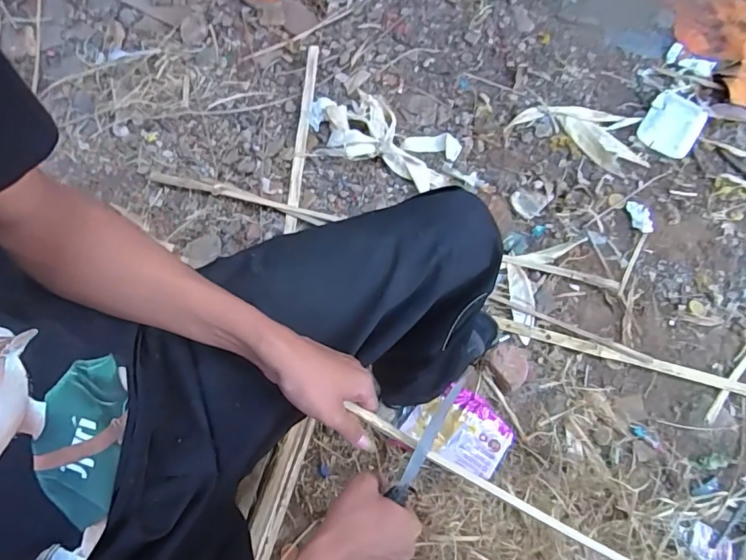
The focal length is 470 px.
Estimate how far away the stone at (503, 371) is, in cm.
90.2
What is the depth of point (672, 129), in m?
1.13
